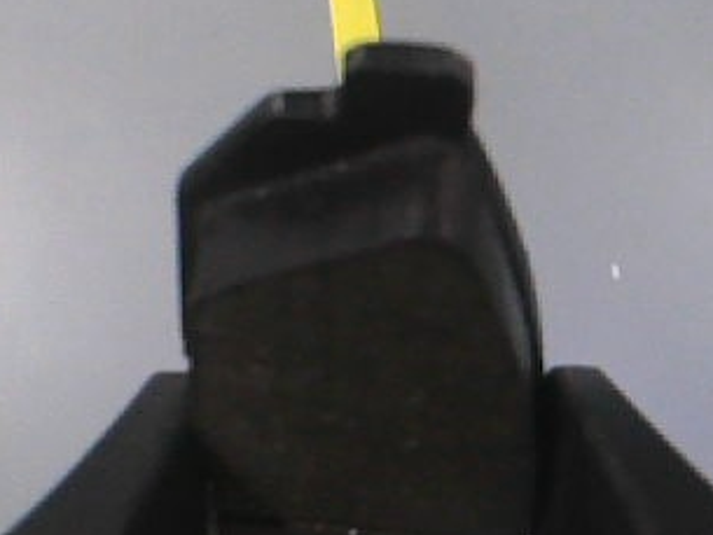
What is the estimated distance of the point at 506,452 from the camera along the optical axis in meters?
0.12

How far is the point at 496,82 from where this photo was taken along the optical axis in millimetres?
1240

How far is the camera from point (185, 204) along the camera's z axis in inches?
4.49

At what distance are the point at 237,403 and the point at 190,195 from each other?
21 millimetres

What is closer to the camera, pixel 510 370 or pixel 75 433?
pixel 510 370

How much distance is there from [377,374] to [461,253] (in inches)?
0.65

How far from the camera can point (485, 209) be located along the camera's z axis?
0.11m

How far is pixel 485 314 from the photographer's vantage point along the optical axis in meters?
0.11

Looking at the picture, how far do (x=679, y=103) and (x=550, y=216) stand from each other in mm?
234

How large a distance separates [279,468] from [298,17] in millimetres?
1253

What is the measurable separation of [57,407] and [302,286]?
1045 mm

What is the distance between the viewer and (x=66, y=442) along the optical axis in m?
1.09

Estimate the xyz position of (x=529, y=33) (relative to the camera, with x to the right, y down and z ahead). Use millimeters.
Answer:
(209, -281, 1367)

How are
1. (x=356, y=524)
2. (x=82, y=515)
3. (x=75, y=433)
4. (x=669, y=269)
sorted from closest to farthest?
(x=82, y=515)
(x=356, y=524)
(x=75, y=433)
(x=669, y=269)

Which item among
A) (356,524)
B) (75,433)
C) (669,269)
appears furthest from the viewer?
(669,269)

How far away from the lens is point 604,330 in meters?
1.20

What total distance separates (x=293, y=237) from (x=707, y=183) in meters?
1.26

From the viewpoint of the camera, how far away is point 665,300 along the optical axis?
1.22 metres

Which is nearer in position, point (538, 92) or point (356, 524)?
point (356, 524)

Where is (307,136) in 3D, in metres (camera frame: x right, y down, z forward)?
(-0.005, -0.012, 0.106)

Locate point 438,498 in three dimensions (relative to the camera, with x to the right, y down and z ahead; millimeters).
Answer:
(8, 23, 119)

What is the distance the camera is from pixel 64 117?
1245mm

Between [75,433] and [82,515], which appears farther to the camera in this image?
[75,433]
